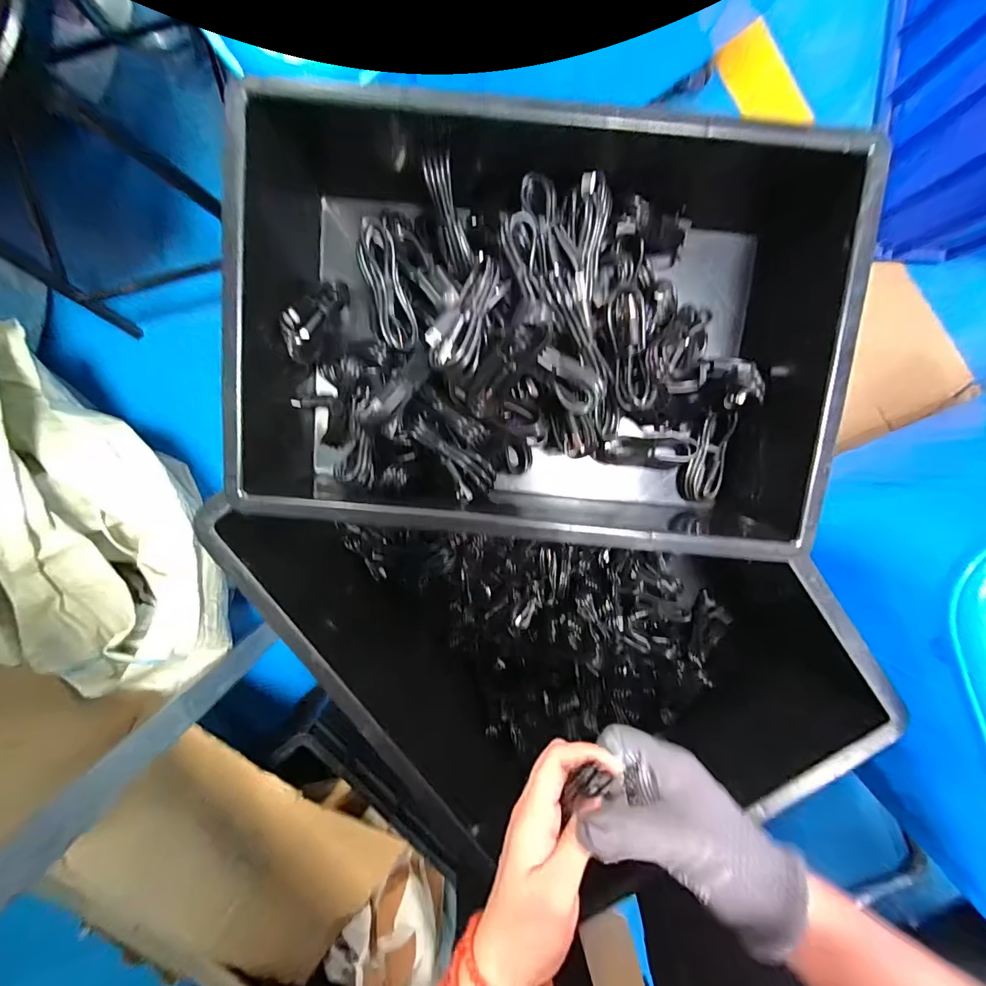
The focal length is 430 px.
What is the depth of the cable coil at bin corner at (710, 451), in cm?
33.8
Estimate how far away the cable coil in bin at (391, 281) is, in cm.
28.3
